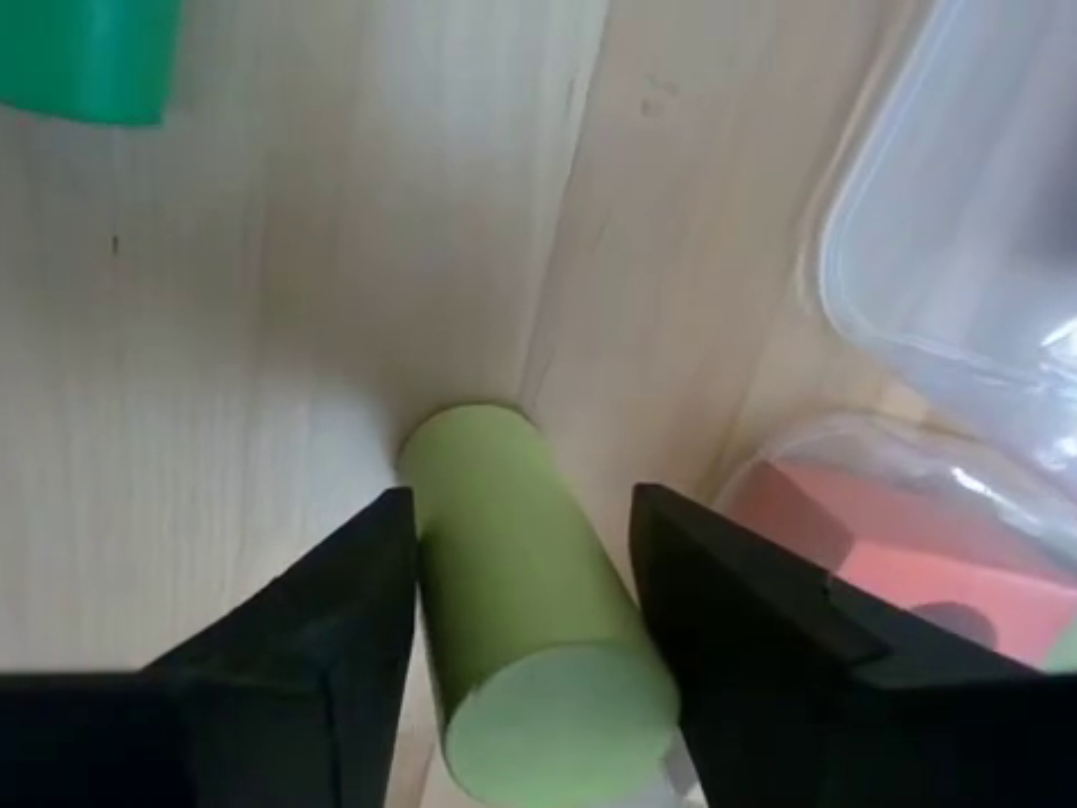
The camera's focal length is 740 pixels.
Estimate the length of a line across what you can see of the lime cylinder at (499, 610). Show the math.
True size ≈ 2.6 cm
Edge pixels: (426, 622), (625, 591)
Size in the image = √((625 - 426)² + (622 - 591)²) = 201 px
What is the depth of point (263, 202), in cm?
11.5
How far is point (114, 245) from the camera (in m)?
0.114
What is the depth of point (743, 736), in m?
0.074
